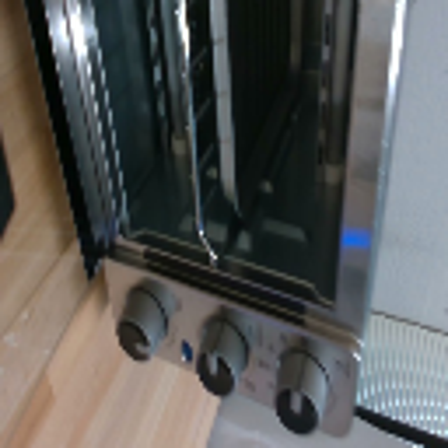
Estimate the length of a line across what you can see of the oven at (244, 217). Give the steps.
Physical size ≈ 19.9 cm
Edges: (75, 217), (379, 217)
Apparent size = 379 - 75 = 304 px
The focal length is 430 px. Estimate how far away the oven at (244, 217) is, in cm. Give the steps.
Depth = focal length × physical size / apparent size = 430 × 19.9 / 304 = 28.1 cm
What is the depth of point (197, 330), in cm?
31.9
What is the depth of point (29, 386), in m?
0.302
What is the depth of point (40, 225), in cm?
29.0
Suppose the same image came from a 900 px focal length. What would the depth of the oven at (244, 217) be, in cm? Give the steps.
Depth = focal length × physical size / apparent size = 900 × 19.9 / 304 = 58.9 cm
